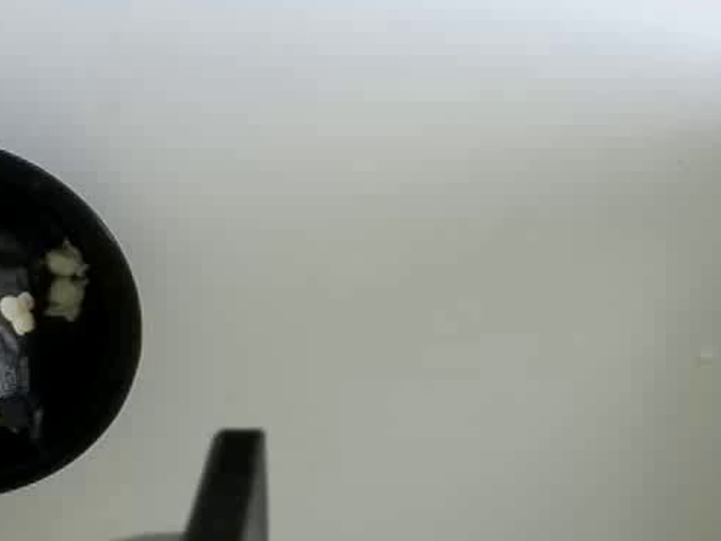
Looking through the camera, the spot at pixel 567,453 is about 637 mm away.
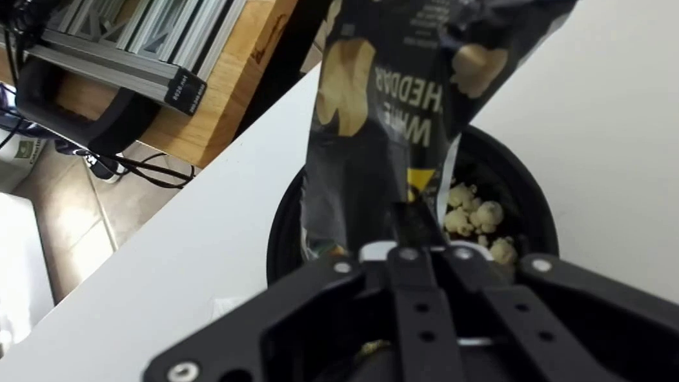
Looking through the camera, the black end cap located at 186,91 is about 454 mm away.
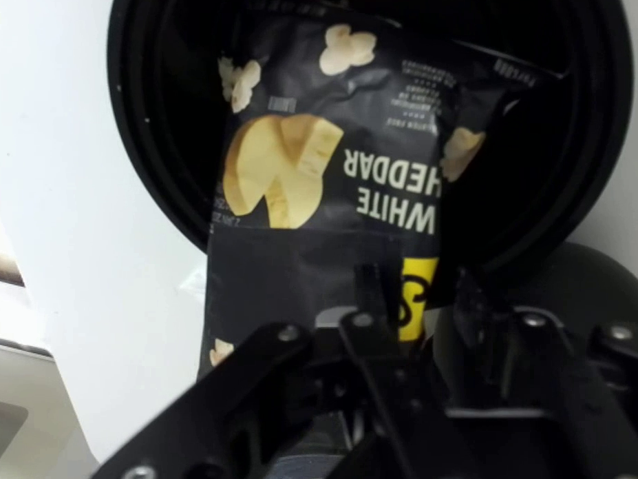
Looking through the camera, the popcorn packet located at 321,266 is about 175 mm away.
